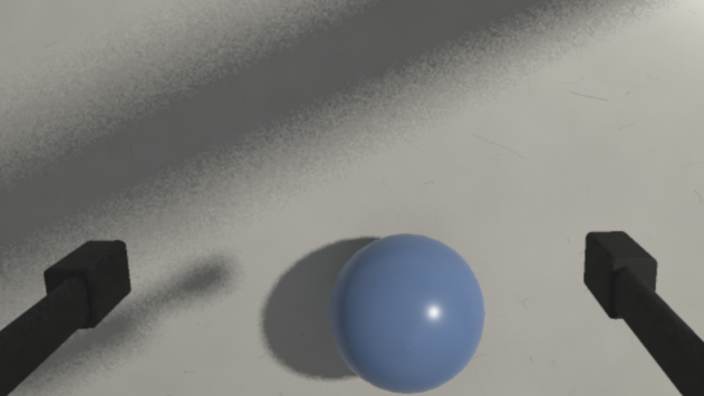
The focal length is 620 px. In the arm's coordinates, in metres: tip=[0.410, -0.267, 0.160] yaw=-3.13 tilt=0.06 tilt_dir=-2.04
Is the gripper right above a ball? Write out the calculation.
Ball: pixel (406, 314)
Going straight down, the gripper lands at: (368, 159)
Offset right in the picture: about 0.013 m
Offset up in the picture: about -0.050 m
Picture right, in the arm's axes = (cos(yaw), sin(yaw)) = (cos(-3.13), sin(-3.13)) = (-1.000, -0.012)
Picture up, in the arm's axes = (-sin(yaw), cos(yaw)) = (0.012, -1.000)
Move = offset right * picture right + offset up * picture up = 0.013 * (-1.000, -0.012) + (-0.050) * (0.012, -1.000) = (-0.014, 0.050) m
New position = tip + move = (0.410, -0.267) + (-0.014, 0.050) = (0.396, -0.217) m
Distance to move = sqrt((-0.014)^2 + 0.050^2) = 0.052 m
Lined up (within 0.02 m)? 0.052 >= 0.02, so no
